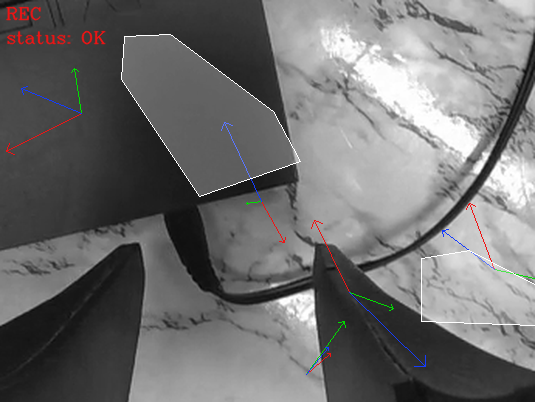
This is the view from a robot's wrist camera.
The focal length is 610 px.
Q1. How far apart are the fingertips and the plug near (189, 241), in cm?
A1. 1.2 cm

